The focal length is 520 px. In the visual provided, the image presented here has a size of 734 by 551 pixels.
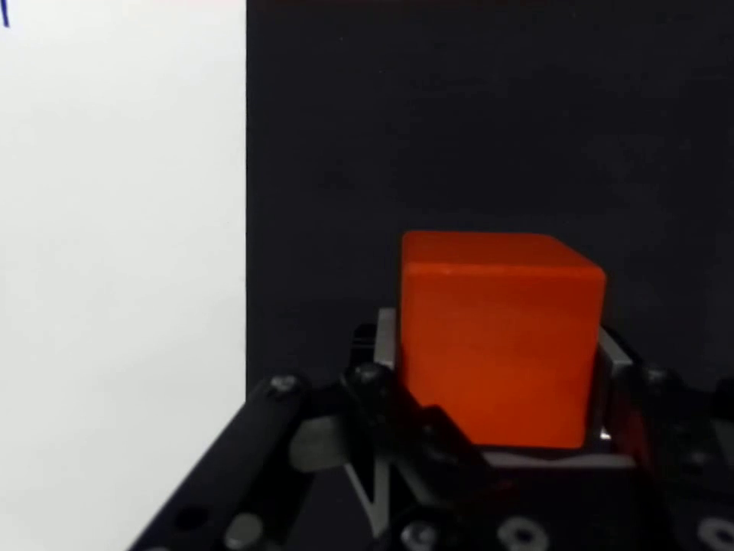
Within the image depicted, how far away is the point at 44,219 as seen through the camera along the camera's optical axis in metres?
0.241

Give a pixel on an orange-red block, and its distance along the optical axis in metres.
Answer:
(500, 353), 0.142 metres

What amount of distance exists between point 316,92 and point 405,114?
0.039 metres

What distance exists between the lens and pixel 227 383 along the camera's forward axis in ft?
0.816

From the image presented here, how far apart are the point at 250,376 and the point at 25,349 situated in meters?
0.108

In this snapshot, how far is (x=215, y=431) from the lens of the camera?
25.3cm

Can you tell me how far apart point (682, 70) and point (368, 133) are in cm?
13.3

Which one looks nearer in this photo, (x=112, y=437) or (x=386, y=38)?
(x=386, y=38)

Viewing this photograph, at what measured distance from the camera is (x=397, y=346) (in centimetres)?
14.8

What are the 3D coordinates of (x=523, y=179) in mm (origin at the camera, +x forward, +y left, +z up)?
(225, -68, 42)

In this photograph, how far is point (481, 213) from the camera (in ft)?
0.750

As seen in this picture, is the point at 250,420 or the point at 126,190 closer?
the point at 250,420

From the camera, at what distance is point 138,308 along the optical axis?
9.65 inches

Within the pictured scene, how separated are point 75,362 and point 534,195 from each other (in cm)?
22.5

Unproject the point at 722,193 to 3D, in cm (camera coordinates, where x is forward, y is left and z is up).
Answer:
(22.1, -15.3, 3.5)

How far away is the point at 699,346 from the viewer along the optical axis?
23.1 cm

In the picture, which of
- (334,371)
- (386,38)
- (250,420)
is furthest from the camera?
(334,371)

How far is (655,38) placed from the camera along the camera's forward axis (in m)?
0.213
